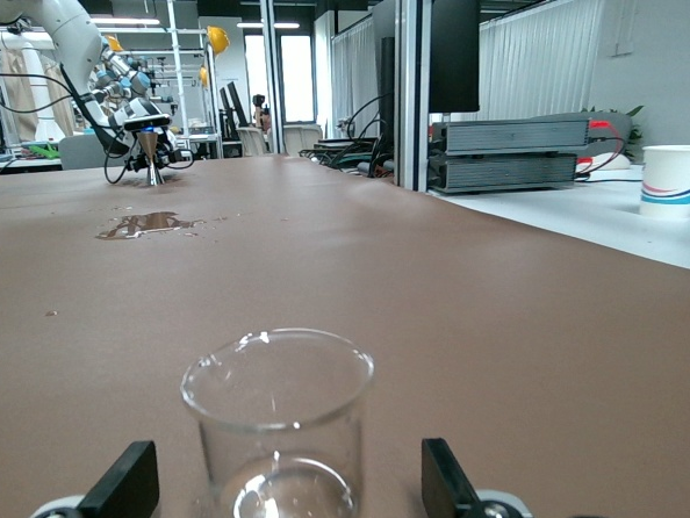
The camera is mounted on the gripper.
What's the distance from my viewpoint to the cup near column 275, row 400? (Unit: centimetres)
20.9
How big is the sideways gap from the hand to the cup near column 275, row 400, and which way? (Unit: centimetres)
left by 1.0
